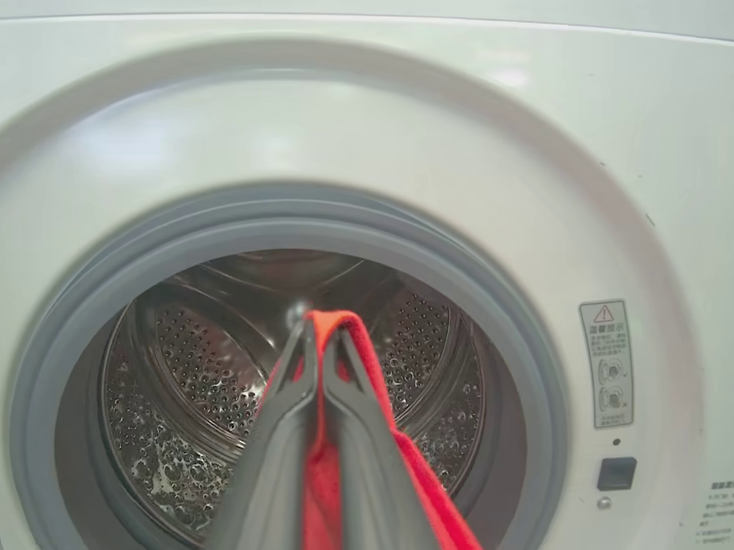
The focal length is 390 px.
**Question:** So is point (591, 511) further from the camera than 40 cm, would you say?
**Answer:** no

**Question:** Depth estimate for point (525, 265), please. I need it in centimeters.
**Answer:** The depth is 20.2 cm.

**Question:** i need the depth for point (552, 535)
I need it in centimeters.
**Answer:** Depth: 23.3 cm.

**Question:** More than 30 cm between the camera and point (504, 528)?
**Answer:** no

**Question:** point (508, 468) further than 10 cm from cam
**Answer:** yes

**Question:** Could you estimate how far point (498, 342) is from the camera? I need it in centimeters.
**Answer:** The camera is 20.8 cm from point (498, 342).

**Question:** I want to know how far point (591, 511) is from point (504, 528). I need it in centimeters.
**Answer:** My estimate is 5.2 cm.

